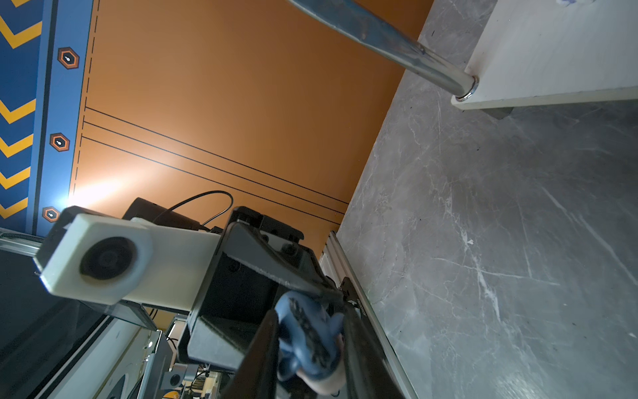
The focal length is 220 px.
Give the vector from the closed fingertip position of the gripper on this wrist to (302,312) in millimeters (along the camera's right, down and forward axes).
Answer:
(-5, -4, 0)

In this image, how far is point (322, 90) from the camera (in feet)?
2.061

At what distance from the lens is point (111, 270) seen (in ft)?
0.360

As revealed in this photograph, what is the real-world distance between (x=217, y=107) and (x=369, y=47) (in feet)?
1.599

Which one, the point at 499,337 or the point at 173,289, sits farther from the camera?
the point at 499,337

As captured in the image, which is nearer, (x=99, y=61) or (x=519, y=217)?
(x=519, y=217)

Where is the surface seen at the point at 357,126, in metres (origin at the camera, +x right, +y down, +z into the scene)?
(0.136, -0.189, 0.668)

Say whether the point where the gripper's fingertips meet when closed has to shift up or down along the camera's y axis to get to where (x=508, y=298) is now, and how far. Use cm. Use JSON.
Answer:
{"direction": "down", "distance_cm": 5.0}

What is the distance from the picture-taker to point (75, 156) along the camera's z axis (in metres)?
0.599

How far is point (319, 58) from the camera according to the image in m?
0.605

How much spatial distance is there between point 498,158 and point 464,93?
0.293ft

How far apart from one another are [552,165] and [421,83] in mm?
342

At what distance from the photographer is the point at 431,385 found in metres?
0.280

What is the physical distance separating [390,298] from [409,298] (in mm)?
46

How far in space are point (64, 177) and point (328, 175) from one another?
0.735 meters

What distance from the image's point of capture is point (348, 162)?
0.695 m

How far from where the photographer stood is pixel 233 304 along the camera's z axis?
5.90 inches

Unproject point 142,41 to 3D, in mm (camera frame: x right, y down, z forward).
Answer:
(-417, -352, 548)

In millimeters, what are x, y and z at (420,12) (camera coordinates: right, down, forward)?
(295, -461, 606)

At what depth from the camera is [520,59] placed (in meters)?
0.227

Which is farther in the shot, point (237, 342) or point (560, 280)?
point (560, 280)

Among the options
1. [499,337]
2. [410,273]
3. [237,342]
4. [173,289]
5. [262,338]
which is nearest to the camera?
[262,338]

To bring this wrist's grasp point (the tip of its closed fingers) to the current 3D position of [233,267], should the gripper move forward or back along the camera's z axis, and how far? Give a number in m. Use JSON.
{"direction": "forward", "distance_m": 0.056}

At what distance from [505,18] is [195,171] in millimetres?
700

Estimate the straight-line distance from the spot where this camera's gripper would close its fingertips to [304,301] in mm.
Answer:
9

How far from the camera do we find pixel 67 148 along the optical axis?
0.591 meters

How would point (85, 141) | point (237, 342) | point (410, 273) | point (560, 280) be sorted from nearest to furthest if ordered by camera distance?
1. point (237, 342)
2. point (560, 280)
3. point (410, 273)
4. point (85, 141)
